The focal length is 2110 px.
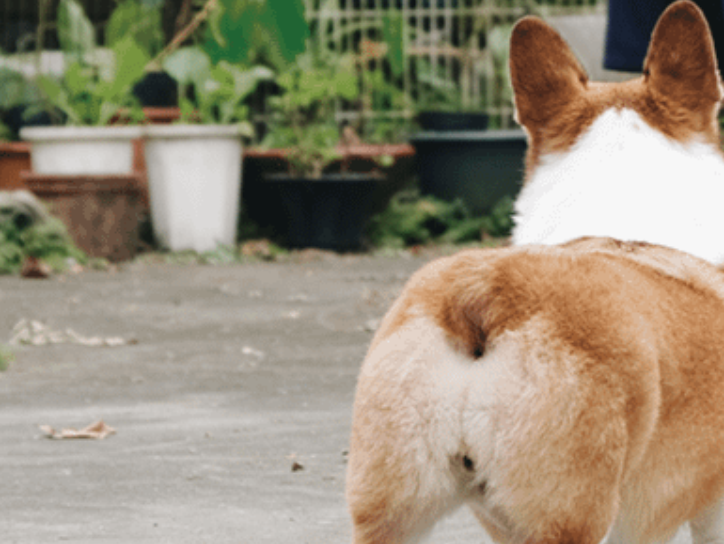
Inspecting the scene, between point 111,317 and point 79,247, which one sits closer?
point 111,317

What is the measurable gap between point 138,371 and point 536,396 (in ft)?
10.3

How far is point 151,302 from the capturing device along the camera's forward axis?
23.4 feet

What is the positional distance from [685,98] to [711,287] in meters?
0.25

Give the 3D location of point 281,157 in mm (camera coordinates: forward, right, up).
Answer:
(9721, -370, 527)

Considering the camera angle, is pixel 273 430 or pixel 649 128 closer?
pixel 649 128

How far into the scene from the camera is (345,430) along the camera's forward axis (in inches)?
159

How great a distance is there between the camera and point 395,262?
886cm

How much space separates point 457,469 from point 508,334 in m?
0.15

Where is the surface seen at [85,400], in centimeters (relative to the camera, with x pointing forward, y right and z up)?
(460, -59, -28)

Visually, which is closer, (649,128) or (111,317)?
(649,128)

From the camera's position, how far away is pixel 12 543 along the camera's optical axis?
3015 mm

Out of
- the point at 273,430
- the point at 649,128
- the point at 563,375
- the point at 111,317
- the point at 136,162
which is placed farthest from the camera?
the point at 136,162

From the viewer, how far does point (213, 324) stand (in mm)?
6334

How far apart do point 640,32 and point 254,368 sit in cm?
166

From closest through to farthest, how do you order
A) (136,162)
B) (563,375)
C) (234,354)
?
1. (563,375)
2. (234,354)
3. (136,162)

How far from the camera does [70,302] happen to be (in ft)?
23.3

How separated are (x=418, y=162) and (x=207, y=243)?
3.97 feet

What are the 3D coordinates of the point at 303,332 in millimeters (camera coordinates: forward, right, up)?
(6026, -165, -171)

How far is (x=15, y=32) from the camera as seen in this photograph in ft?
34.0

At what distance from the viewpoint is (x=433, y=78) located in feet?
34.1

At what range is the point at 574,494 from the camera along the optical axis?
6.86ft

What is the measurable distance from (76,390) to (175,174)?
4.58m
